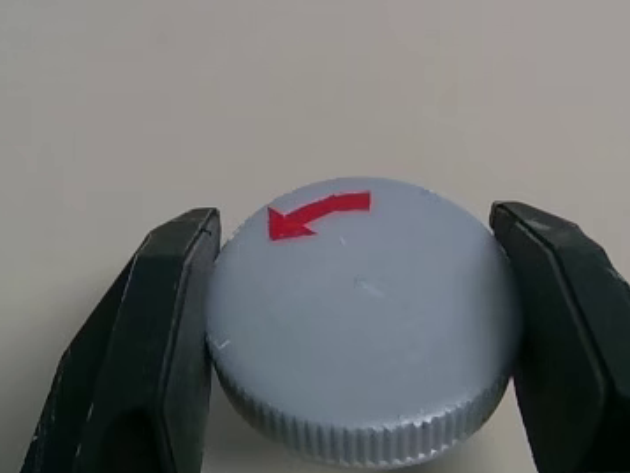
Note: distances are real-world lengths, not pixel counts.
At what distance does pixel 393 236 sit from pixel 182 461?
0.049m

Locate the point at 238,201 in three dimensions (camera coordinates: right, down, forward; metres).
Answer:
(-0.022, -0.010, 0.195)

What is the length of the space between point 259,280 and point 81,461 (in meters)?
0.043

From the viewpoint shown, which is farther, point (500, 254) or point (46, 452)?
point (500, 254)

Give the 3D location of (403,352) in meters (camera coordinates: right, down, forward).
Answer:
(0.013, 0.017, 0.101)

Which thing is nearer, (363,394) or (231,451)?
(363,394)

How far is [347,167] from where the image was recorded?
0.201m

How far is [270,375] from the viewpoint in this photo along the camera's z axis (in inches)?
3.90

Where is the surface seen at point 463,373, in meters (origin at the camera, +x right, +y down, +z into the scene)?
(0.021, 0.019, 0.099)

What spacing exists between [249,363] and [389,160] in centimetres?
11.5

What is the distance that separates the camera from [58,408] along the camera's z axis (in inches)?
3.09

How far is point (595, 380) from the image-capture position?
0.083 meters

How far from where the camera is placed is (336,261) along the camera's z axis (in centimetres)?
11.1

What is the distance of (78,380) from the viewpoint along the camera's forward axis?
0.082 metres

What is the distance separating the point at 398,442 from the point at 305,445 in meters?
0.013

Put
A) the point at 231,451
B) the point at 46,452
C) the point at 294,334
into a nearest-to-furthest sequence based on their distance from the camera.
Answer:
the point at 46,452, the point at 294,334, the point at 231,451

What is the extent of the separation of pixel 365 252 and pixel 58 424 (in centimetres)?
5.4

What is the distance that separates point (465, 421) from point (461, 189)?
11.0cm

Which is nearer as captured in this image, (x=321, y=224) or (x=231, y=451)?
(x=321, y=224)

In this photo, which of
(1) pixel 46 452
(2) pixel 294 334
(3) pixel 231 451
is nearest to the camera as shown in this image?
(1) pixel 46 452

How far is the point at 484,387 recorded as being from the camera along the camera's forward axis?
0.324 ft

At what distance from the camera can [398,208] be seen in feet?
0.390

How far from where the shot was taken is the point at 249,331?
103 mm
